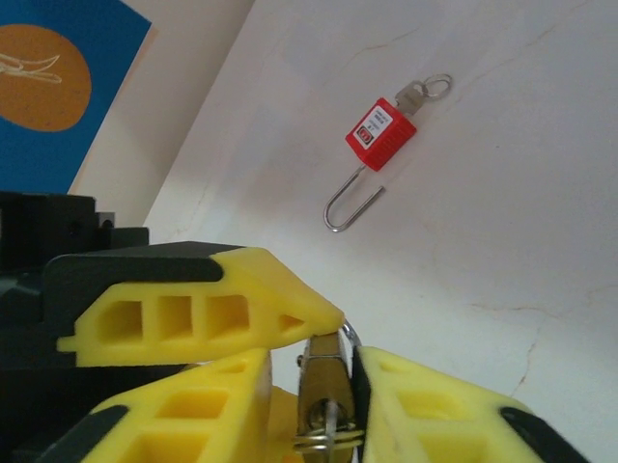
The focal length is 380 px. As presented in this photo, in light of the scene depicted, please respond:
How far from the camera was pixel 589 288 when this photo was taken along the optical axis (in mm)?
174

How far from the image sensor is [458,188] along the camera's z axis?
0.245m

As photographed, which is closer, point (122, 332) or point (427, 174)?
point (122, 332)

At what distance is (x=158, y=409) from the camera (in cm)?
6.5

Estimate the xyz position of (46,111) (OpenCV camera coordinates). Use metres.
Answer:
(-0.430, -0.199, 0.620)

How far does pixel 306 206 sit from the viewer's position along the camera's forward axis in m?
0.355

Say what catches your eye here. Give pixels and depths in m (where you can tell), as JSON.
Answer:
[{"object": "key", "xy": [333, 424], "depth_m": 0.077}, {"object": "pale table", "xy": [502, 222], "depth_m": 0.215}, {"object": "red padlock", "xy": [381, 134], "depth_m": 0.286}, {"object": "wire ring", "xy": [328, 443]}, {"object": "small brass padlock", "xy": [324, 378], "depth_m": 0.082}]

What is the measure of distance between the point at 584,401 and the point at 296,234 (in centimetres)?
24.0

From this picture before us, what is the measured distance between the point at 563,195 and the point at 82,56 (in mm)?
726

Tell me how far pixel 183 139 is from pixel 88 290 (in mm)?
723

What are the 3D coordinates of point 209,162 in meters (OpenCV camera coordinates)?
(-0.149, -0.105, 0.575)

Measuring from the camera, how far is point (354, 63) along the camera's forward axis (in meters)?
0.387

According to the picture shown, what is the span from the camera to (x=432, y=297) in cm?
23.0

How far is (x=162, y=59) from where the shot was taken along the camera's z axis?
0.702 meters

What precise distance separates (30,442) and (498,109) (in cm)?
27.8

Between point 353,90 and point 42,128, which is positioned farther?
point 42,128

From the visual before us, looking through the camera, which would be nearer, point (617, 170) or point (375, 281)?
point (617, 170)

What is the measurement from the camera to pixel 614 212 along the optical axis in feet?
0.584
